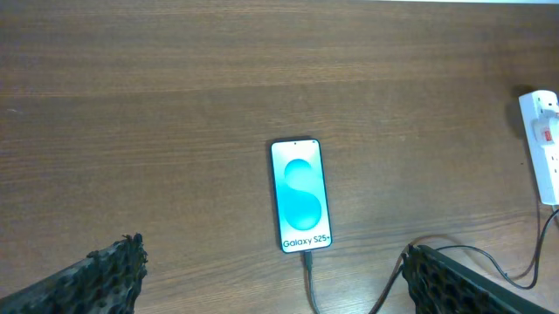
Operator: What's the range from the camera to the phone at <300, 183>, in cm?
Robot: Along the camera's viewing axis, the phone at <300, 183> is 41 cm out.
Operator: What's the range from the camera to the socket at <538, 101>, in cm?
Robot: Along the camera's viewing axis, the socket at <538, 101> is 51 cm out.
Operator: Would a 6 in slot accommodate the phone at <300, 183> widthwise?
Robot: Yes.
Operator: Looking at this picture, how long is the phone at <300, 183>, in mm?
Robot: The longest measurement of the phone at <300, 183> is around 157 mm.
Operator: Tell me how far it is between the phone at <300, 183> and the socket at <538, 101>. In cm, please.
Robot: In the real scene, the phone at <300, 183> and the socket at <538, 101> are separated by 47 cm, point to point.
